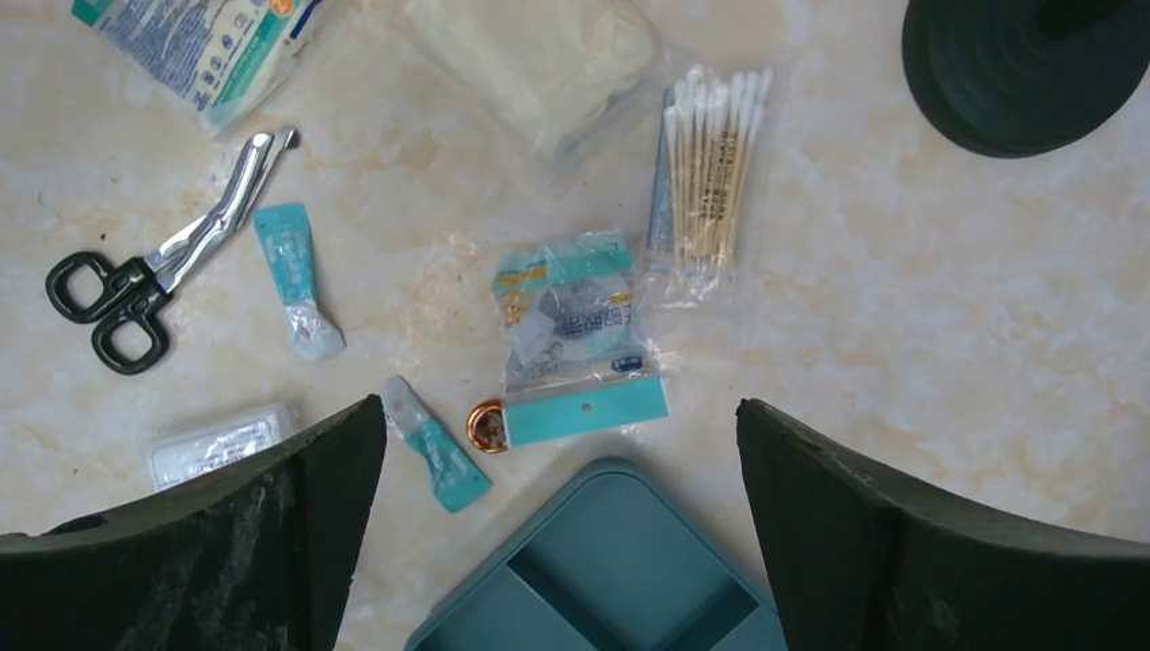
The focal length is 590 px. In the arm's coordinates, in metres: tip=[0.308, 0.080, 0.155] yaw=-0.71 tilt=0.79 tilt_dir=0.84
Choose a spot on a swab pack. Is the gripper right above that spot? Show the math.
Swab pack: at (705, 170)
Spot straight below the gripper: (558, 352)
Gap right in the picture: about 0.068 m
Gap up in the picture: about 0.085 m
Picture right, in the arm's axes = (cos(yaw), sin(yaw)) = (cos(-0.71), sin(-0.71)) = (0.758, -0.652)
Picture up, in the arm's axes = (-sin(yaw), cos(yaw)) = (0.652, 0.758)
Move = gap right * picture right + gap up * picture up = 0.068 * (0.758, -0.652) + 0.085 * (0.652, 0.758) = (0.107, 0.020) m
New position = tip + move = (0.308, 0.080) + (0.107, 0.020) = (0.415, 0.100) m
Length of the move = sqrt(0.107^2 + 0.020^2) = 0.109 m
Lined up (within 0.02 m)? 0.109 >= 0.02, so no
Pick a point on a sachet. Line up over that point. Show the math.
Sachet: at (577, 332)
Spot straight below the gripper: (558, 352)
Gap right in the picture: about 0.009 m
Gap up in the picture: about 0.010 m
Picture right, in the arm's axes = (cos(yaw), sin(yaw)) = (cos(-0.71), sin(-0.71)) = (0.758, -0.652)
Picture up, in the arm's axes = (-sin(yaw), cos(yaw)) = (0.652, 0.758)
Move = gap right * picture right + gap up * picture up = 0.009 * (0.758, -0.652) + 0.010 * (0.652, 0.758) = (0.013, 0.002) m
New position = tip + move = (0.308, 0.080) + (0.013, 0.002) = (0.321, 0.082) m
Length of the move = sqrt(0.013^2 + 0.002^2) = 0.013 m
Lined up to begin with (within 0.02 m)? 0.013 < 0.02, so yes
